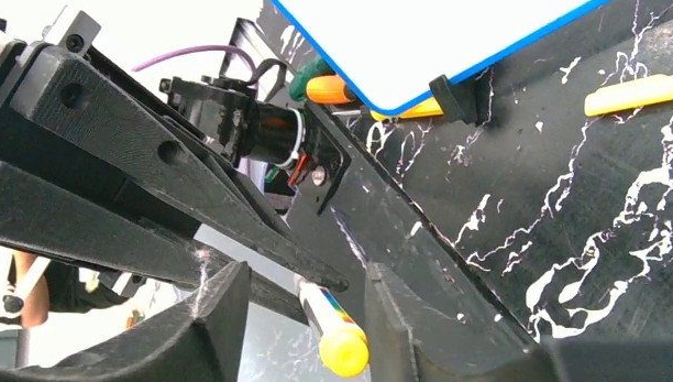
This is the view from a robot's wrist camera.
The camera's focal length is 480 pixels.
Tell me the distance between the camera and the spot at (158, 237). Approximately 15.7 cm
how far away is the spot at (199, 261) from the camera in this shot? Approximately 16.3 cm
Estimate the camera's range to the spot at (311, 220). Approximately 49.2 cm
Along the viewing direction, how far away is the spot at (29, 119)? Approximately 13.9 cm
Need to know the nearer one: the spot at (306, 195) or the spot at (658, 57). The spot at (658, 57)
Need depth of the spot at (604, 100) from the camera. Approximately 25.2 cm
